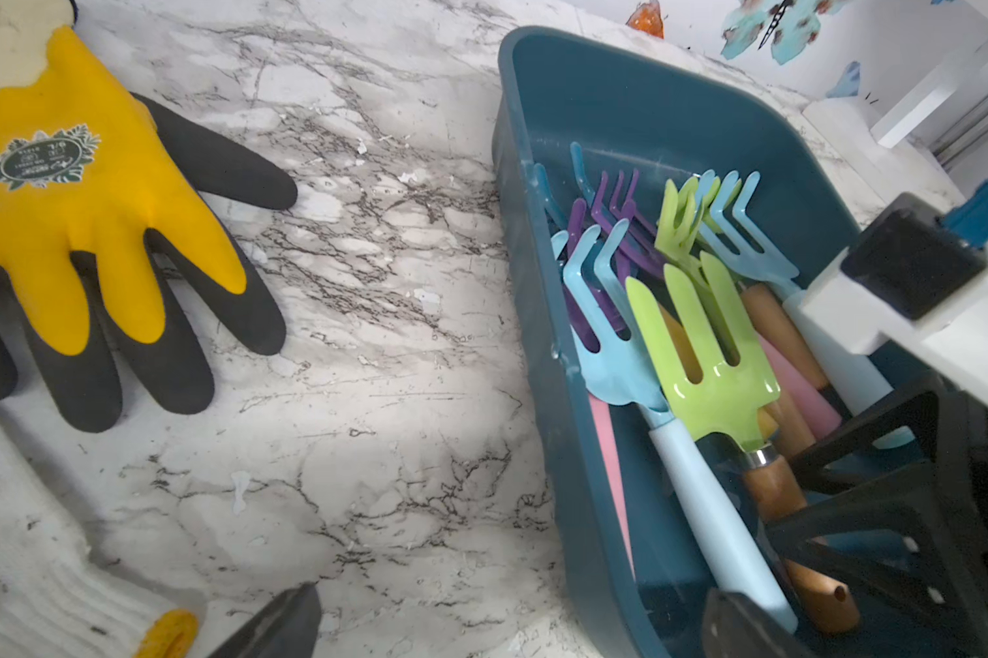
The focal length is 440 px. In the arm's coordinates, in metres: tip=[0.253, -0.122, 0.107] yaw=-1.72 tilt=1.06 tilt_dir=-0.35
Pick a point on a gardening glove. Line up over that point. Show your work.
Gardening glove: pixel (44, 173)
Going straight down, the gripper lands at: (428, 627)
Offset right in the image ≈ -0.178 m
Offset up in the image ≈ 0.151 m
Image right, in the arm's axes = (cos(yaw), sin(yaw)) = (cos(-1.72), sin(-1.72)) = (-0.149, -0.989)
Image up, in the arm's axes = (-sin(yaw), cos(yaw)) = (0.989, -0.149)
Move = offset right × image right + offset up × image up = -0.178 × (-0.149, -0.989) + 0.151 × (0.989, -0.149) = (0.176, 0.154) m
New position = tip + move = (0.253, -0.122) + (0.176, 0.154) = (0.429, 0.032) m
Length of the move = √(0.176² + 0.154²) = 0.234 m
Already lined up (within 0.02 m)? 0.234 ≥ 0.02, so no
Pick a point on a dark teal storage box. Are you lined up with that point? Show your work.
Dark teal storage box: pixel (653, 119)
Going straight down, the gripper lands at: (428, 627)
Offset right in the image ≈ 0.135 m
Offset up in the image ≈ 0.319 m
Image right, in the arm's axes = (cos(yaw), sin(yaw)) = (cos(-1.72), sin(-1.72)) = (-0.149, -0.989)
Image up, in the arm's axes = (-sin(yaw), cos(yaw)) = (0.989, -0.149)
Move = offset right × image right + offset up × image up = 0.135 × (-0.149, -0.989) + 0.319 × (0.989, -0.149) = (0.295, -0.181) m
New position = tip + move = (0.253, -0.122) + (0.295, -0.181) = (0.548, -0.303) m
Length of the move = √(0.295² + (-0.181)²) = 0.346 m
Lined up (within 0.02 m)? 0.346 ≥ 0.02, so no
